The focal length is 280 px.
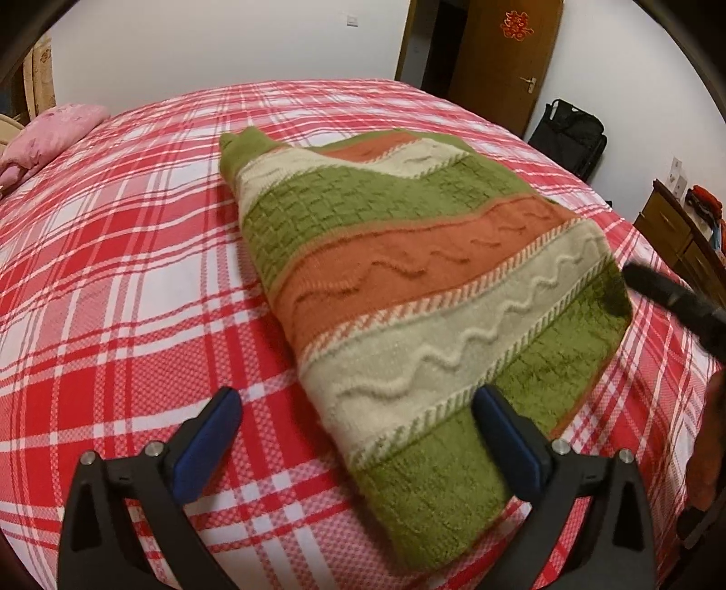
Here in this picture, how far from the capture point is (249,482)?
0.296 ft

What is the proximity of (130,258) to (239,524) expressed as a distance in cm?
18.0

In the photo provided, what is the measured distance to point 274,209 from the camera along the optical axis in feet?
0.389

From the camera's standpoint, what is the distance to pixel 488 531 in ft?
0.285

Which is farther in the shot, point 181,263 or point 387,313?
point 181,263

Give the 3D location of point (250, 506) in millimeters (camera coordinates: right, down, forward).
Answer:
(-41, 76, 84)

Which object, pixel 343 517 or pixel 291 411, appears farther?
pixel 291 411

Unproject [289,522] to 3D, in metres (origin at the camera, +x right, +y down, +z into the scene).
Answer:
(-0.026, 0.081, 0.083)

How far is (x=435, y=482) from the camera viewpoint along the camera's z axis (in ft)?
0.250

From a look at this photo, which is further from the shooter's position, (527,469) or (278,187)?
(278,187)

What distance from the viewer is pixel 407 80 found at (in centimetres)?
198.5

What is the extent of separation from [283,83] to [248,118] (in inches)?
20.20

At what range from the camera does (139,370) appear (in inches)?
4.19

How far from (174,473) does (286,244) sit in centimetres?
9.4

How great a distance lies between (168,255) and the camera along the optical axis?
15.4 centimetres

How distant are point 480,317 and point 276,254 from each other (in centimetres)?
8.9

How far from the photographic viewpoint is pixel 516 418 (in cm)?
8.1
